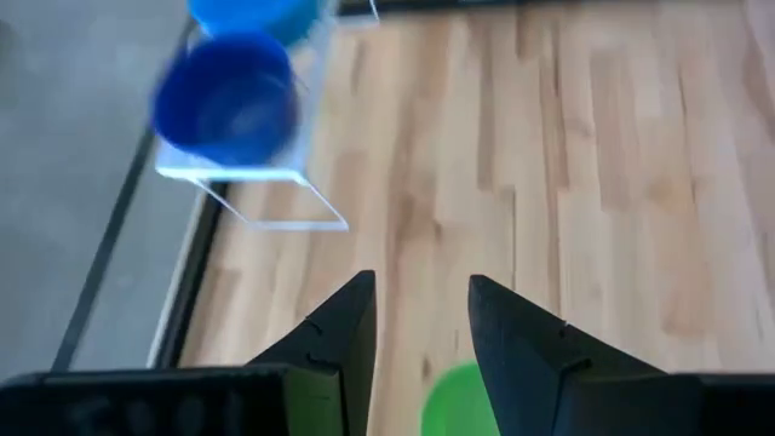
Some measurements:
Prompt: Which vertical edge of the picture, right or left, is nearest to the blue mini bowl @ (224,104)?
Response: Left.

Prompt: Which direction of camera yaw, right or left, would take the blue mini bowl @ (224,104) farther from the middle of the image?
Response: Right.

